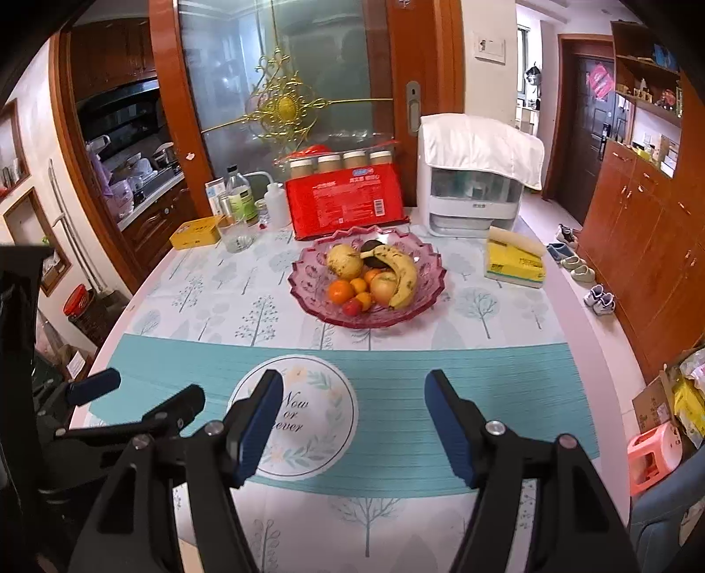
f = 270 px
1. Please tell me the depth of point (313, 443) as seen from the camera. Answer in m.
0.332 meters.
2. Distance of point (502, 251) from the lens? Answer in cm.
50.2 centimeters.
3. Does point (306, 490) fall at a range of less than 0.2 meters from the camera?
No.
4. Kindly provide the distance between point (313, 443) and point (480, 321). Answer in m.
0.349 meters.
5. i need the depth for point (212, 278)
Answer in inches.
23.9 inches.
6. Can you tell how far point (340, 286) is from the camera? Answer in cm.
47.7 centimeters.
